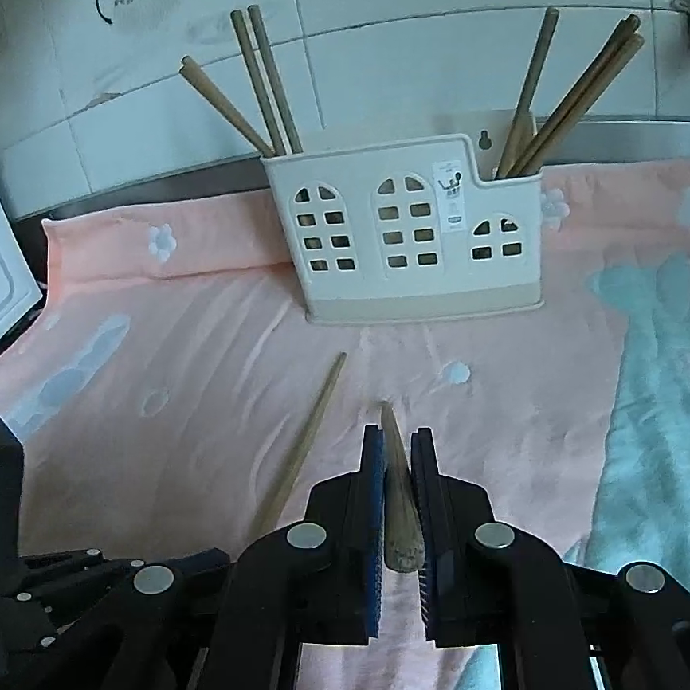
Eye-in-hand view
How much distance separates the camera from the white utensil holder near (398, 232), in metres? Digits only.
0.341
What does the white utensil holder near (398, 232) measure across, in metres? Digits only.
0.187
